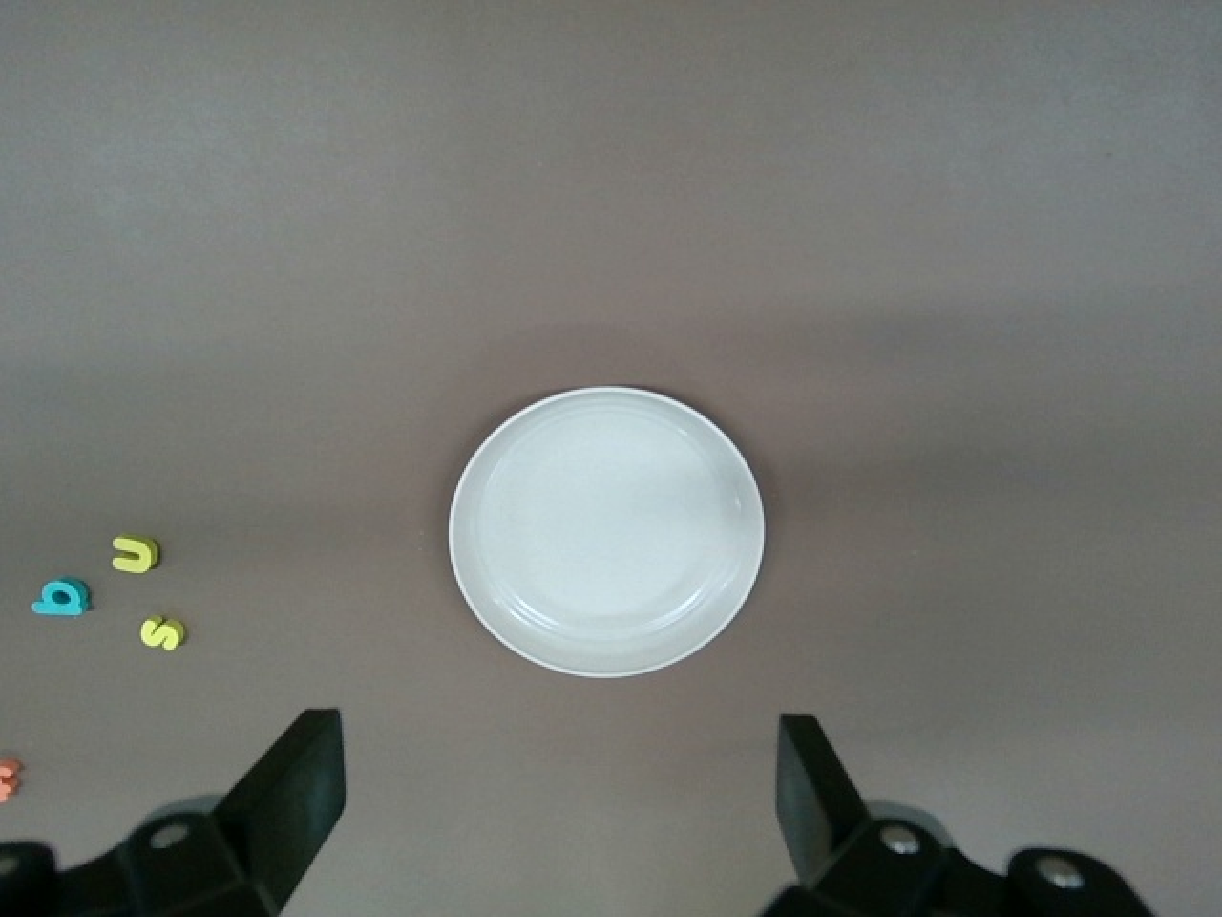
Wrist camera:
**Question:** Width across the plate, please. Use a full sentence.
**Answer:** The real-world width of the plate is close to 19.8 cm.

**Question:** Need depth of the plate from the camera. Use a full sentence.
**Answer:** In camera coordinates, the plate has a depth of 47.8 cm.

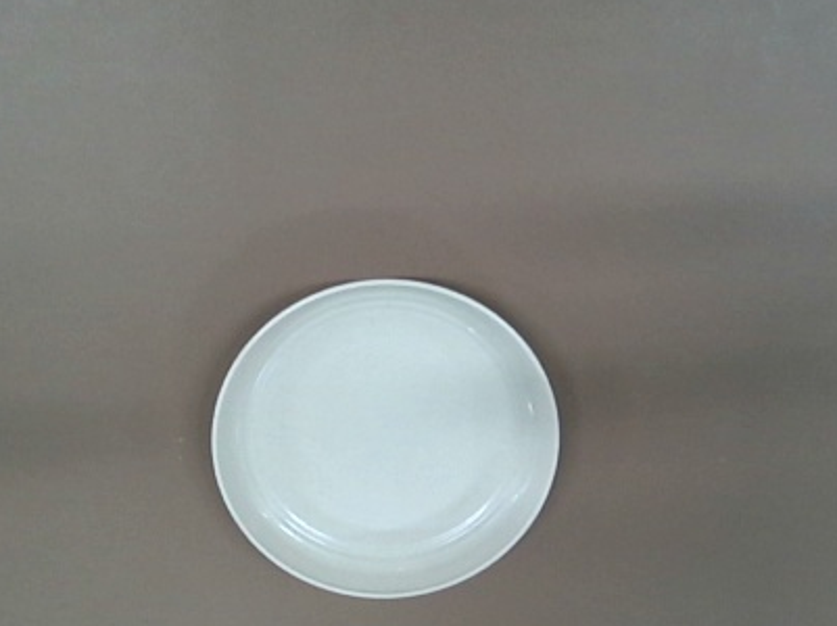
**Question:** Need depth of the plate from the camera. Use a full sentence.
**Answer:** In camera coordinates, the plate has a depth of 47.7 cm.

